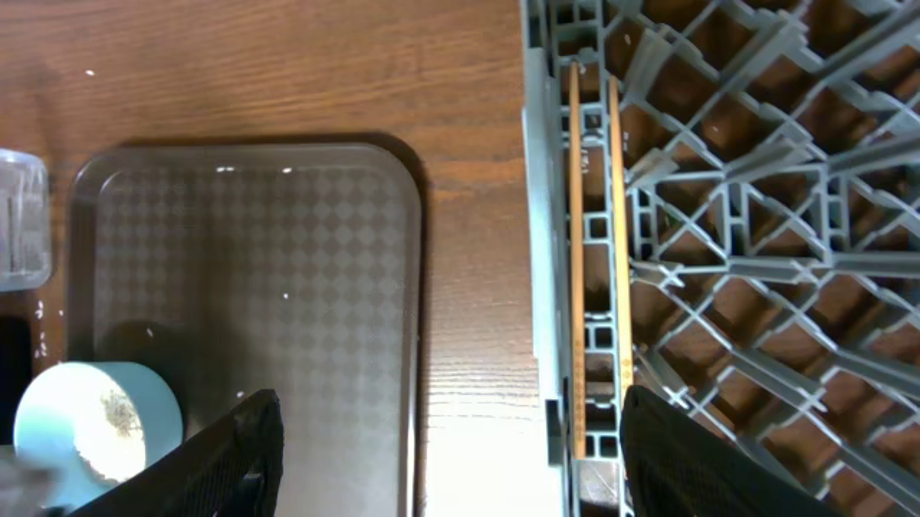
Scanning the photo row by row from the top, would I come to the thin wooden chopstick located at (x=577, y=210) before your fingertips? yes
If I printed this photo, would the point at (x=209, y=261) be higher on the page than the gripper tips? yes
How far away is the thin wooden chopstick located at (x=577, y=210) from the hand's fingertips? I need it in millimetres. 209
